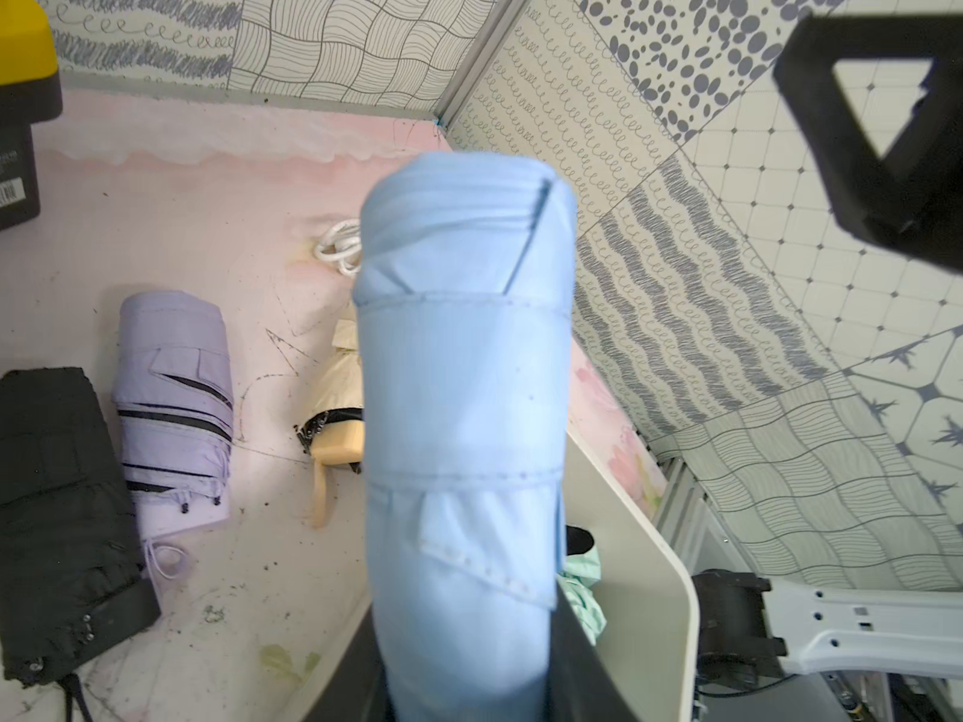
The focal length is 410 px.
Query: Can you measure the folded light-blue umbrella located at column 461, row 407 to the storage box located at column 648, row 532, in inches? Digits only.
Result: 13.7
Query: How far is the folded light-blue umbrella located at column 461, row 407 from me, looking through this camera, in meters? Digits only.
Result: 0.060
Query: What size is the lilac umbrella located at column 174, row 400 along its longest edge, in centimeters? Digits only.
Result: 16.1
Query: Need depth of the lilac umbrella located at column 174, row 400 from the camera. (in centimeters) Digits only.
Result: 27.6
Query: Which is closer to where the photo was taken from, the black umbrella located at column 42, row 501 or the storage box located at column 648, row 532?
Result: black umbrella
